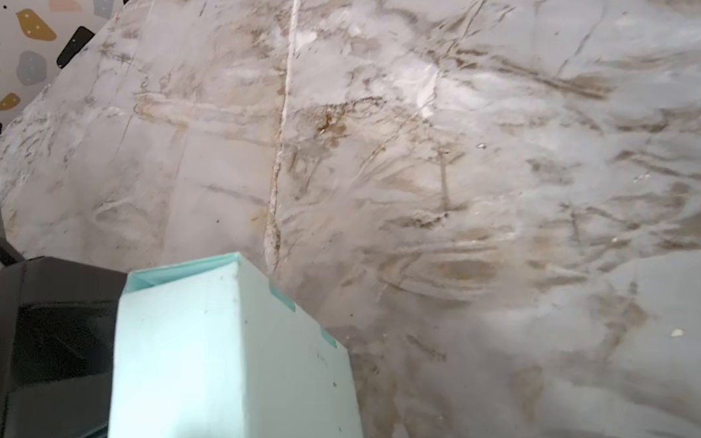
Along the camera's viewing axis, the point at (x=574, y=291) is 18.4 centimeters out.
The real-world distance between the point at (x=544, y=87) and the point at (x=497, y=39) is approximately 4.1 centimeters.
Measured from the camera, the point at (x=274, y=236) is 24.6 centimeters away.
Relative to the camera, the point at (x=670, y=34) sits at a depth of 21.7 centimeters.
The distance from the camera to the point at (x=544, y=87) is 22.8 centimeters.
